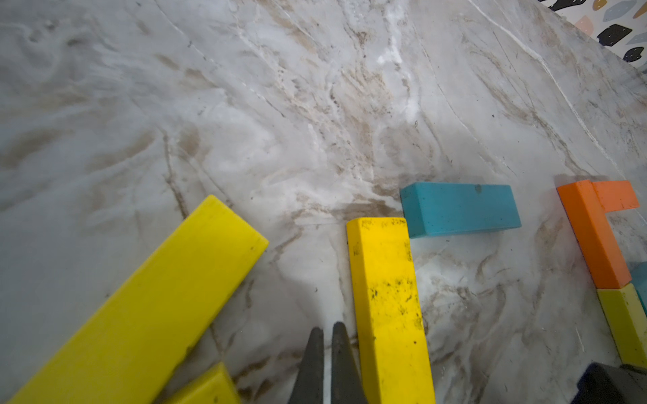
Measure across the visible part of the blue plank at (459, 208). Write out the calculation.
Real span: about 3.0 cm
Edges: (458, 183), (462, 234)
Apparent span = sqrt((462 - 458)^2 + (234 - 183)^2) = 51 px
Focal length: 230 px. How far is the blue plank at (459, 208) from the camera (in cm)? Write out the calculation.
Depth = focal length * real span / apparent span = 230 * 3.0 / 51 = 13.5 cm
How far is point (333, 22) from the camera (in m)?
0.157
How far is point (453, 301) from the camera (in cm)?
13.8
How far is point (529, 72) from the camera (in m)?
0.255
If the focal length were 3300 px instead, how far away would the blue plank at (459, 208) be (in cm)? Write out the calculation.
Depth = focal length * real span / apparent span = 3300 * 3.0 / 51 = 194.1 cm
